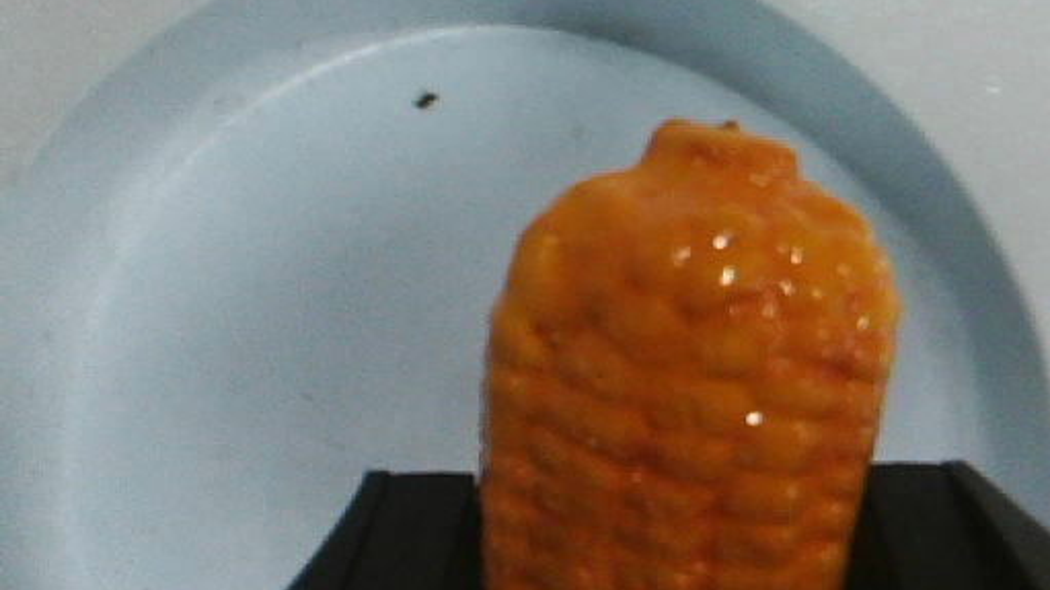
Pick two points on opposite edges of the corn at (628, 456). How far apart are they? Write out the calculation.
Real size: about 4.0 cm
Opposite edges: (485, 450), (866, 468)
Size in pixels = sqrt((866 - 485)^2 + (468 - 450)^2) = 381 px
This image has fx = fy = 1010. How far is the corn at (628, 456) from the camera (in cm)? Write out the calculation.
Distance from the camera = focal length * real size / size in pixels = 1010 * 4.0 / 381 = 10.6 cm
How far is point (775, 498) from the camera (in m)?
0.100
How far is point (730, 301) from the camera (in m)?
0.098
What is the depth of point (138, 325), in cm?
18.0
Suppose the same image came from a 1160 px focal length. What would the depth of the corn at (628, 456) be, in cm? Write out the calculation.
Distance from the camera = focal length * real size / size in pixels = 1160 * 4.0 / 381 = 12.2 cm
